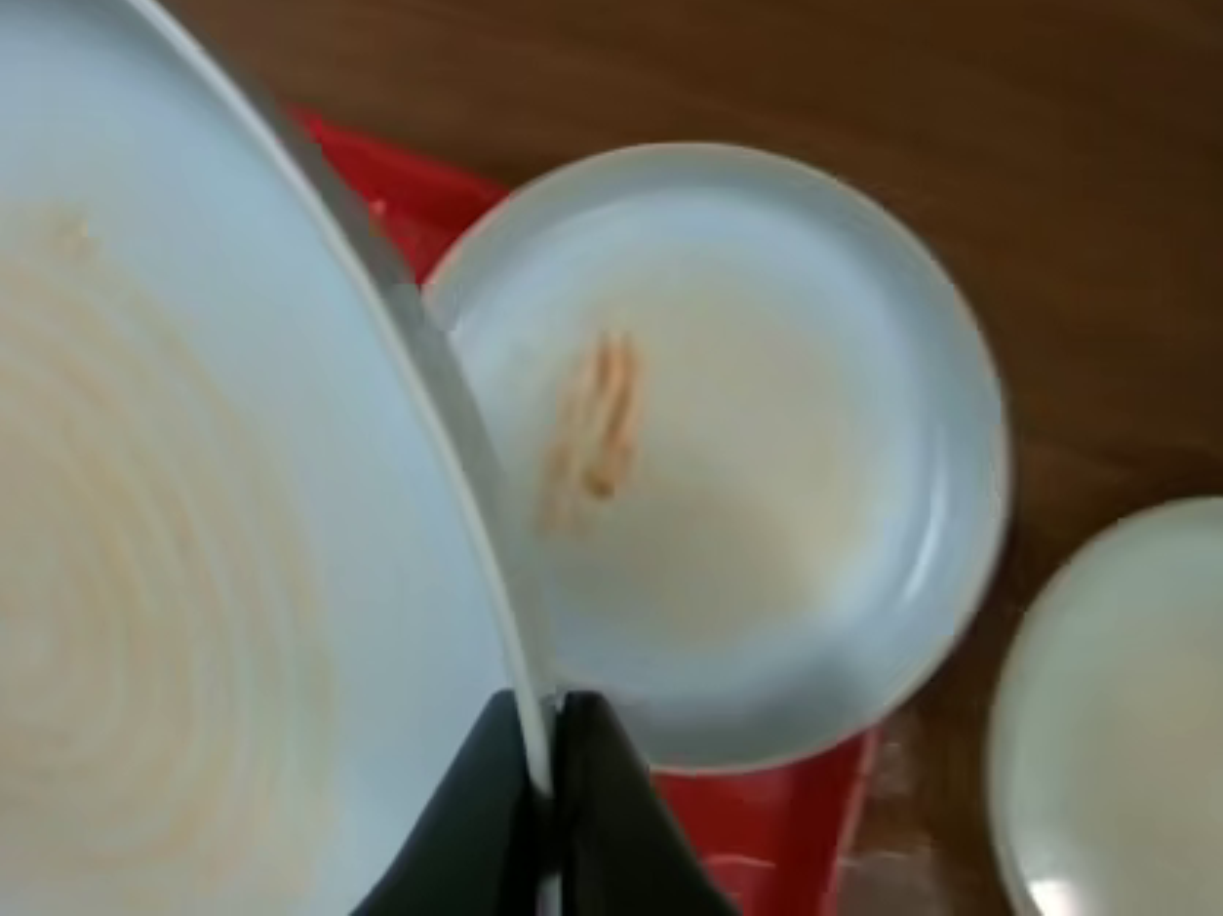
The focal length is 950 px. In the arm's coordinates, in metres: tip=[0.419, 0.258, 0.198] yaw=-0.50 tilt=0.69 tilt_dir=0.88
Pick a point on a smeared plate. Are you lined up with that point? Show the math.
Smeared plate: pixel (4, 507)
Going straight down, the gripper lands at: (444, 659)
Offset right in the image ~ -0.067 m
Offset up in the image ~ 0.025 m
Image right, in the arm's axes = (cos(yaw), sin(yaw)) = (cos(-0.50), sin(-0.50)) = (0.878, -0.479)
Image up, in the arm's axes = (-sin(yaw), cos(yaw)) = (0.479, 0.878)
Move = offset right * image right + offset up * image up = -0.067 * (0.878, -0.479) + 0.025 * (0.479, 0.878) = (-0.047, 0.054) m
Goal = tip + move = (0.419, 0.258) + (-0.047, 0.054) = (0.372, 0.312) m
Distance to move = sqrt((-0.047)**2 + 0.054**2) = 0.072 m
Lined up (within 0.02 m)? 0.072 >= 0.02, so no
